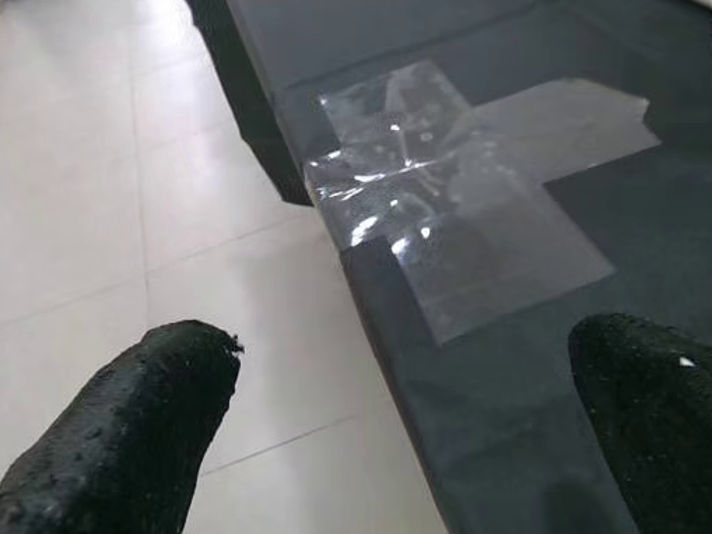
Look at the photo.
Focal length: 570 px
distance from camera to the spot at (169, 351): 3.3 in
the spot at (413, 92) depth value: 14.5 in
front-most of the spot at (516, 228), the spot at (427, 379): the spot at (427, 379)
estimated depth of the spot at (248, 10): 20.4 in
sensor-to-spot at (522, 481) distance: 7.3 in
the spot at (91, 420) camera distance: 2.6 in
